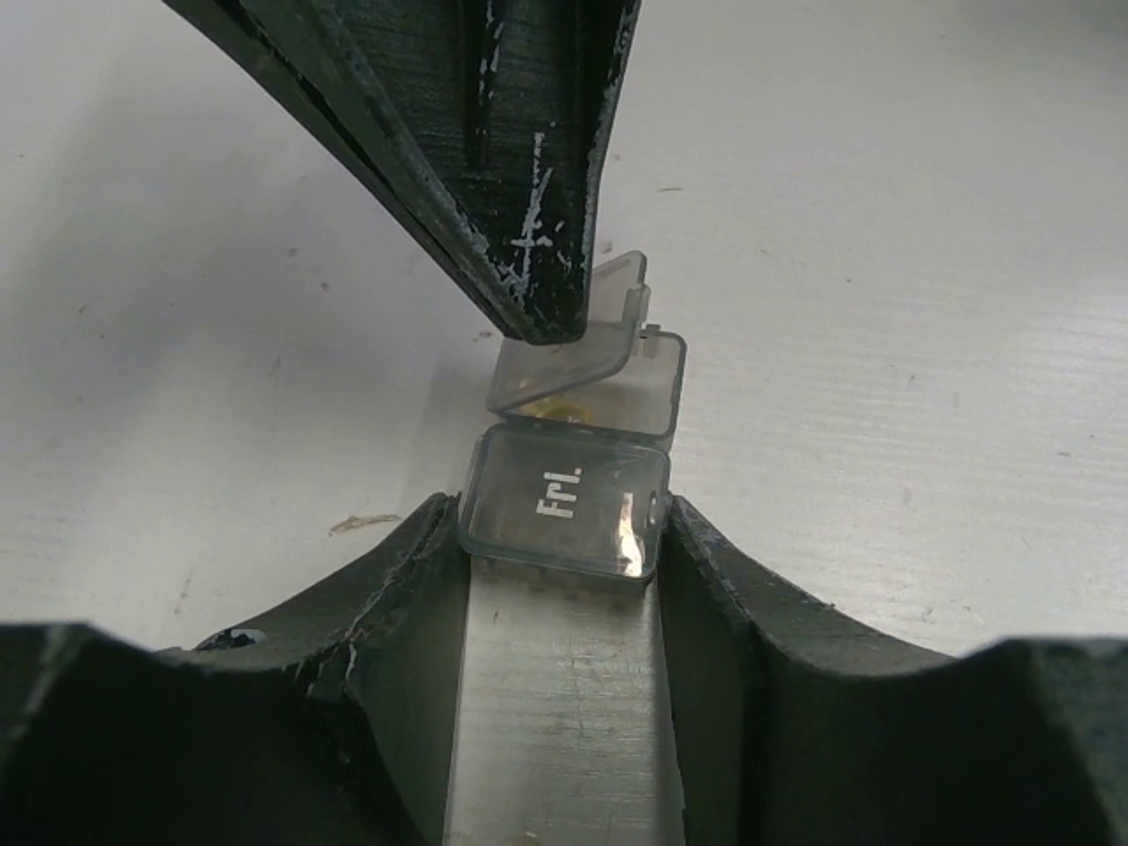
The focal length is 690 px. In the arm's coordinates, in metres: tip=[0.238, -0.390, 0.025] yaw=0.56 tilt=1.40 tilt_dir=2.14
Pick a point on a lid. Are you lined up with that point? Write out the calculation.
Lid: pixel (561, 501)
Where the gripper would land, going straight down: (565, 513)
Offset right in the image ~ 0.000 m
Offset up in the image ~ -0.004 m
Image right, in the arm's axes = (cos(yaw), sin(yaw)) = (cos(0.56), sin(0.56)) = (0.847, 0.531)
Image up, in the arm's axes = (-sin(yaw), cos(yaw)) = (-0.531, 0.847)
Move = offset right * image right + offset up * image up = 0.000 * (0.847, 0.531) + (-0.004) * (-0.531, 0.847) = (0.002, -0.003) m
Goal = tip + move = (0.238, -0.390) + (0.002, -0.003) = (0.240, -0.393) m
Length of the move = sqrt(0.002**2 + (-0.003)**2) = 0.004 m
Lined up (within 0.02 m)? 0.004 < 0.02, so yes
